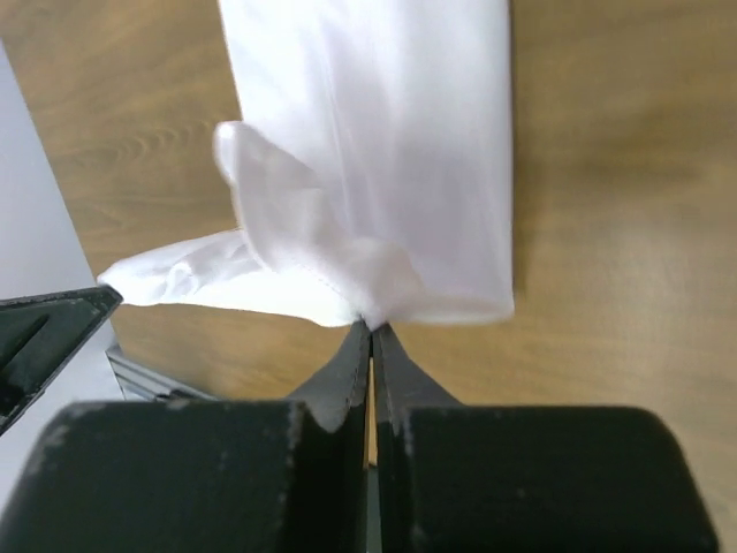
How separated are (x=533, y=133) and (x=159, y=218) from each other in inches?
16.85

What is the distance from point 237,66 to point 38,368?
0.807 feet

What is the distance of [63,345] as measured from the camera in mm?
255

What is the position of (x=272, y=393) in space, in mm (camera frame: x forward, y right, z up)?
(473, -115, -144)

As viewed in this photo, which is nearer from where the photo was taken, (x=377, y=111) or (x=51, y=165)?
(x=377, y=111)

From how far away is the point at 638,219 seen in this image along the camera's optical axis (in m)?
0.221

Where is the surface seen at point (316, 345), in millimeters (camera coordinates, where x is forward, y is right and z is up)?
(393, -55, -75)

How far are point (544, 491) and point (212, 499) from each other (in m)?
0.024

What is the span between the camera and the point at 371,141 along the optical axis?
0.285 meters

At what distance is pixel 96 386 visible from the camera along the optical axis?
2.229ft

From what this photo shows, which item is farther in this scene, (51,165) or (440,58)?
(51,165)

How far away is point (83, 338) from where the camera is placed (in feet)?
0.863

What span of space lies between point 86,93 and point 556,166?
1.748 feet

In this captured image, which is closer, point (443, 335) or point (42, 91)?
point (443, 335)

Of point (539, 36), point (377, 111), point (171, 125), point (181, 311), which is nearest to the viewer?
point (539, 36)

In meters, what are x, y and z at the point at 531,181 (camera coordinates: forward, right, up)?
(0.248, 0.087, 0.045)

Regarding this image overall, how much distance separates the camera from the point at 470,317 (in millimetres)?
294

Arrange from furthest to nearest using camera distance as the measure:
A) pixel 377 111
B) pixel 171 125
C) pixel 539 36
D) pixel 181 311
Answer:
pixel 181 311
pixel 171 125
pixel 377 111
pixel 539 36

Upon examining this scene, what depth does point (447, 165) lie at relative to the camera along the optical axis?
10.43 inches

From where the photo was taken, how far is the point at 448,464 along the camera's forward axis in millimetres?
33

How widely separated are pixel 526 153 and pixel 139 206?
0.463 m

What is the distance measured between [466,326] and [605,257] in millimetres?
105

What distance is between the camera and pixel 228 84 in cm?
35.1
